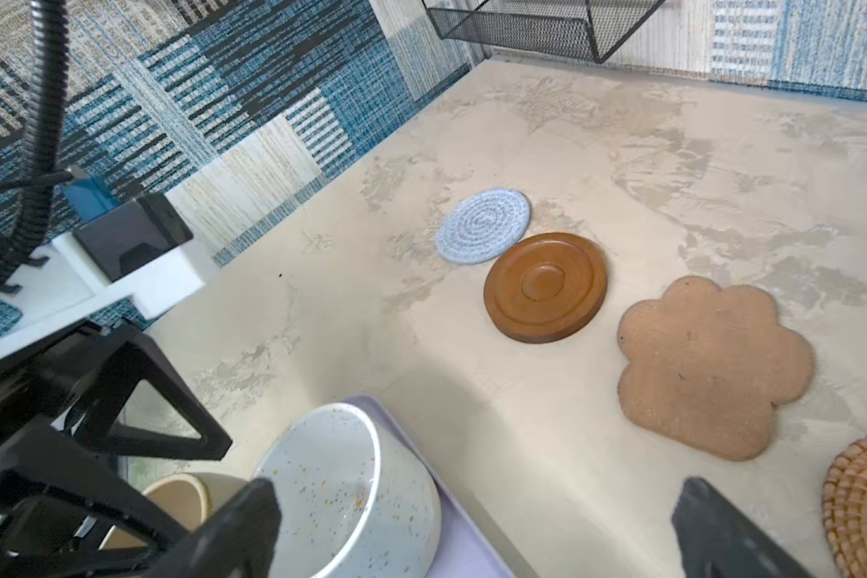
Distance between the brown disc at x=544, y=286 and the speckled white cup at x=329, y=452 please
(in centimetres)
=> The Euclidean distance from the brown disc at x=544, y=286 to the speckled white cup at x=329, y=452 measures 20.9 cm.
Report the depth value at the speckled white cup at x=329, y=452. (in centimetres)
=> The depth of the speckled white cup at x=329, y=452 is 28.3 cm.
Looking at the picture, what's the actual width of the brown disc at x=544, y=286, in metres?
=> To fit around the brown disc at x=544, y=286, the fingers should spread 0.108 m.
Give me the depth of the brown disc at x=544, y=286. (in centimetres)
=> The camera sees the brown disc at x=544, y=286 at a depth of 37.9 cm.
